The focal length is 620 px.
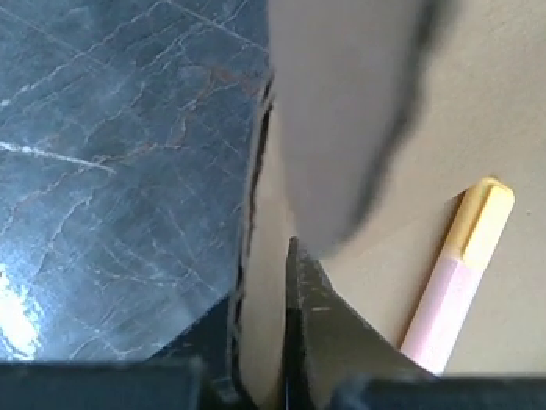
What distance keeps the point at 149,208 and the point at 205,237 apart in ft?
0.090

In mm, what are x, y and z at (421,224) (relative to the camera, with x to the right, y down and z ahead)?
(72, 9, 297)

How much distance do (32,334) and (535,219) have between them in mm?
246

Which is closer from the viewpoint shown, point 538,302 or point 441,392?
point 441,392

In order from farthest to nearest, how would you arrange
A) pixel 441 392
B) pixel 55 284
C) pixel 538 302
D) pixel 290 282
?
pixel 538 302 > pixel 55 284 > pixel 290 282 > pixel 441 392

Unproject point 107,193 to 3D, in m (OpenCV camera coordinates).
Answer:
(-0.069, -0.005, 0.258)

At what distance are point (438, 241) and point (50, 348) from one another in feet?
0.599

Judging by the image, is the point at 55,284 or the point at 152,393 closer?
the point at 152,393

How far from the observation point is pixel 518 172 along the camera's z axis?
31.2cm

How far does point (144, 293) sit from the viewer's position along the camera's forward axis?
0.265 meters

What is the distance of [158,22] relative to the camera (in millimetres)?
261

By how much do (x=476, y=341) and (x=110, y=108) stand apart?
0.679 ft

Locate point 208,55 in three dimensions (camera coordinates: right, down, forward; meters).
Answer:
(-0.028, -0.066, 0.268)

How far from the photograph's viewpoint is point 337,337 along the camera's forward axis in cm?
8.9

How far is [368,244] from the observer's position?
0.287 meters

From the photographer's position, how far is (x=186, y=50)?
0.870 ft

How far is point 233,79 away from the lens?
271 millimetres

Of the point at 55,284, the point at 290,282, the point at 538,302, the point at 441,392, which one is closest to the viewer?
the point at 441,392

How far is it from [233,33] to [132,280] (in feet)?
0.382

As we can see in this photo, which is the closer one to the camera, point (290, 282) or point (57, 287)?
point (290, 282)

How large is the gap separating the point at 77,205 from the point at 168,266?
1.80 inches

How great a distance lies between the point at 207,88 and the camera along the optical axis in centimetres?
26.8

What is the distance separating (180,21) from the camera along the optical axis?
0.264 meters
